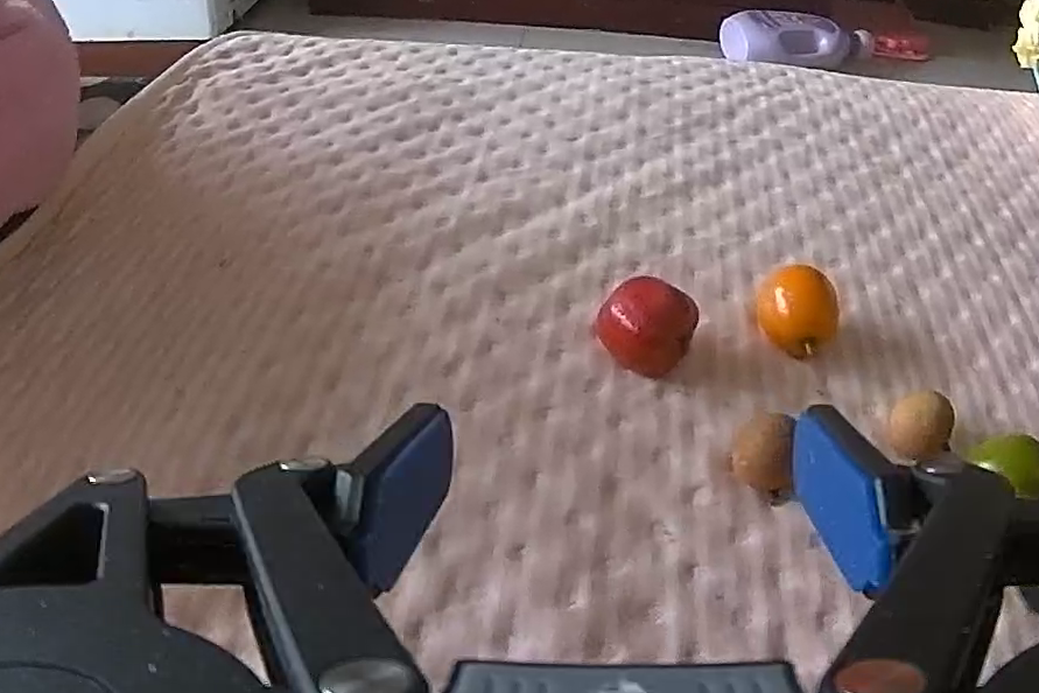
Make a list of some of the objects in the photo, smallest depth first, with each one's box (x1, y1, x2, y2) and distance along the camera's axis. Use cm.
brown round fruit: [730, 413, 795, 503]; 26.3 cm
brown round fruit: [886, 390, 955, 462]; 27.8 cm
red apple: [594, 275, 700, 379]; 30.2 cm
orange fruit: [754, 264, 840, 359]; 31.9 cm
purple plastic bottle: [719, 10, 872, 68]; 169.9 cm

